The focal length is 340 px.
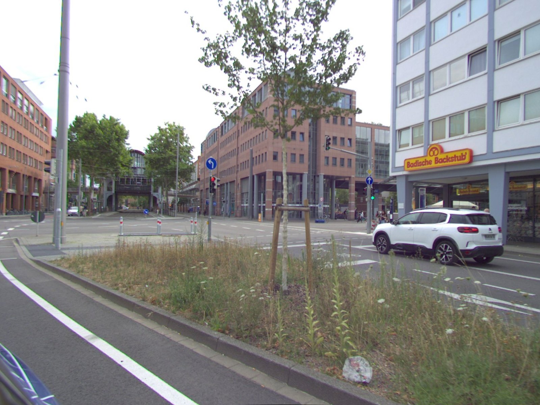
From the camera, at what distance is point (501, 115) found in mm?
15218

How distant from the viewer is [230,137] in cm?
6826

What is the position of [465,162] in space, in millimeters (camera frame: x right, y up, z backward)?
(9840, 1958, -16411)

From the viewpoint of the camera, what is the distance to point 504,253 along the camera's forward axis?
8.36m

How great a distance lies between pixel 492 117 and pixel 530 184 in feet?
27.8

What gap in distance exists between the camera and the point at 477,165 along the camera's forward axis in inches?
641

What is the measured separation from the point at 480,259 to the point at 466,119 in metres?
10.9

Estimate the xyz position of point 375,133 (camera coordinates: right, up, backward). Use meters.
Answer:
(19.42, 12.37, -60.90)

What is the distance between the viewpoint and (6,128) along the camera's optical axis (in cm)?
5695

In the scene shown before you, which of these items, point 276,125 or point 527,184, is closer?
point 276,125

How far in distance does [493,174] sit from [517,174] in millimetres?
2319

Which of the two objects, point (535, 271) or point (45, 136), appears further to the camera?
point (45, 136)

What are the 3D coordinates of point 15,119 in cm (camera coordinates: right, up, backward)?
(-4328, 1381, -5962)

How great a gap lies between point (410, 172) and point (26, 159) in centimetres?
7158

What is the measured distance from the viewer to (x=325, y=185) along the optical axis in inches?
2087

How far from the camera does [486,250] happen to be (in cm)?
855

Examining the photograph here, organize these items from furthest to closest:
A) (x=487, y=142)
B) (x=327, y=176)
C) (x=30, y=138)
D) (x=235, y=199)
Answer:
1. (x=30, y=138)
2. (x=235, y=199)
3. (x=327, y=176)
4. (x=487, y=142)

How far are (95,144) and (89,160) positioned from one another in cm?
994

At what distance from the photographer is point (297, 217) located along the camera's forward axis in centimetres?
4996

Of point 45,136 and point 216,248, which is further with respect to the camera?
point 45,136

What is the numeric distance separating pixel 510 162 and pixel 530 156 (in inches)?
46.5

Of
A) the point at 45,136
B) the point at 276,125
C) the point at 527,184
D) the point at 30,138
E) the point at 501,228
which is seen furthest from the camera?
the point at 45,136

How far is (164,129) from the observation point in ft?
217
